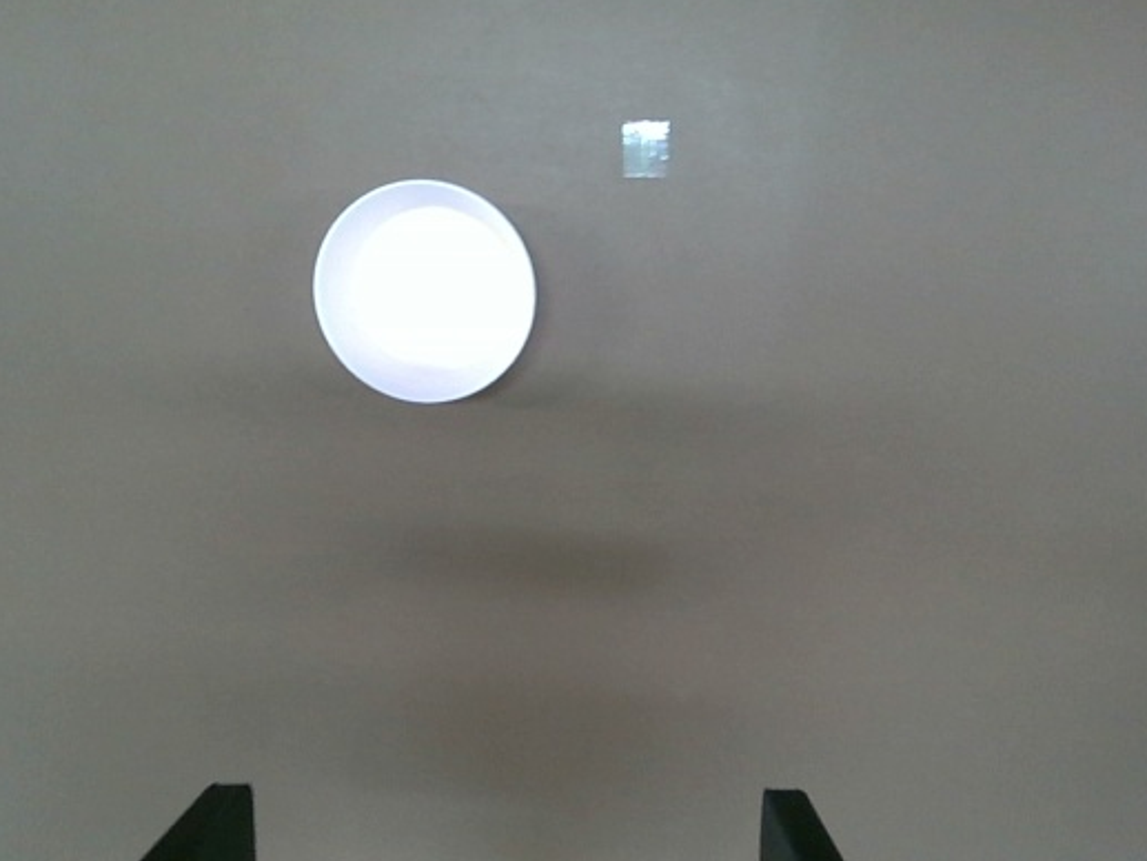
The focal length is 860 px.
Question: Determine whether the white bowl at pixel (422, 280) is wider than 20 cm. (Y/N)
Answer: N.

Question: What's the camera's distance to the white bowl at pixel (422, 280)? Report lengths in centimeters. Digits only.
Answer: 50.8

